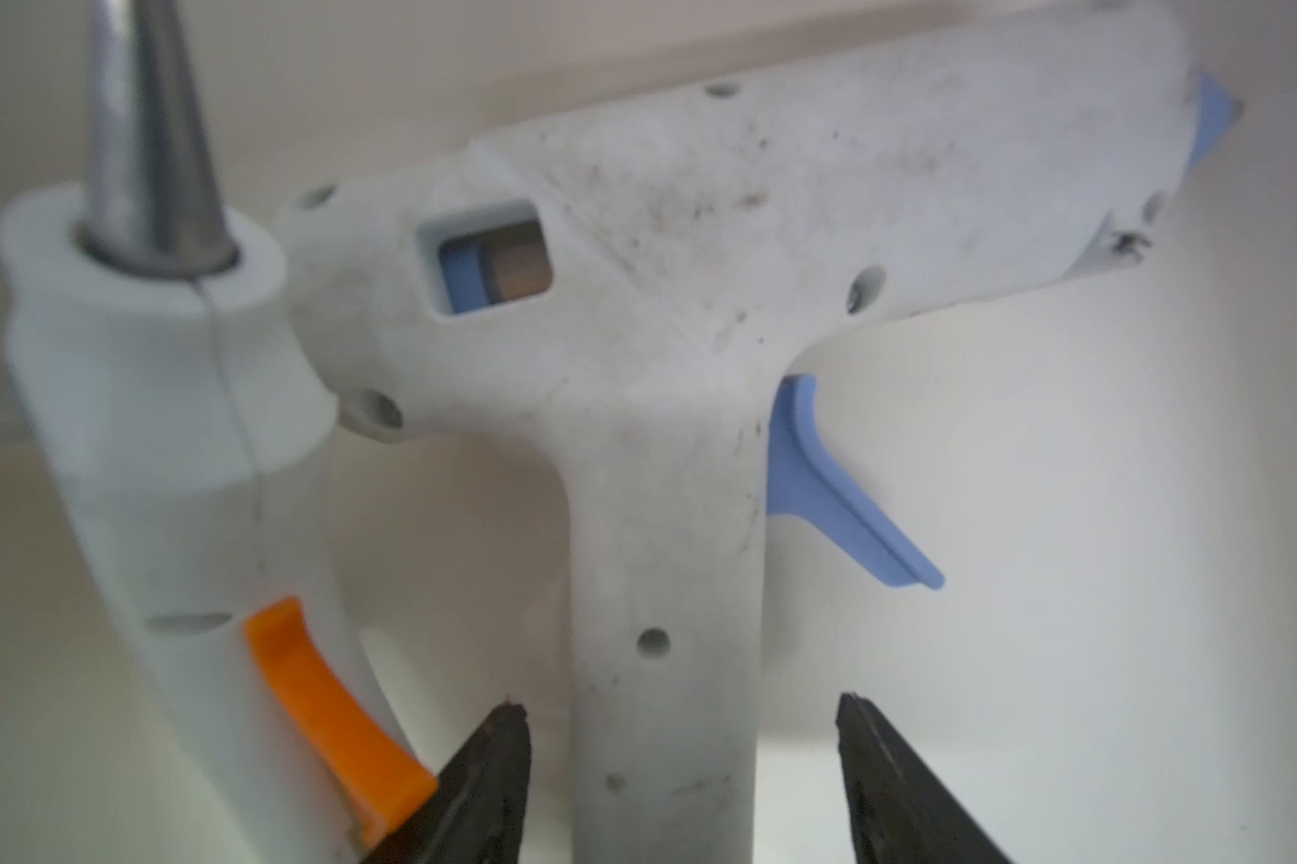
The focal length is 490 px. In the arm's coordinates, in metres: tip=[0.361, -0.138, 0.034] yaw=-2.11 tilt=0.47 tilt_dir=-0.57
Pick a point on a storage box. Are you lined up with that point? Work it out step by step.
Storage box: pixel (1009, 611)
Going straight down, the gripper lands at: (669, 720)
Gap right in the image ≈ 0.075 m
Gap up in the image ≈ 0.016 m
Image right, in the arm's axes = (cos(yaw), sin(yaw)) = (cos(-2.11), sin(-2.11)) = (-0.513, -0.858)
Image up, in the arm's axes = (-sin(yaw), cos(yaw)) = (0.858, -0.513)
Move = gap right × image right + gap up × image up = 0.075 × (-0.513, -0.858) + 0.016 × (0.858, -0.513) = (-0.025, -0.073) m
New position = tip + move = (0.361, -0.138) + (-0.025, -0.073) = (0.336, -0.211) m
Length of the move = √((-0.025)² + (-0.073)²) = 0.077 m
Lined up (within 0.02 m)? 0.077 ≥ 0.02, so no
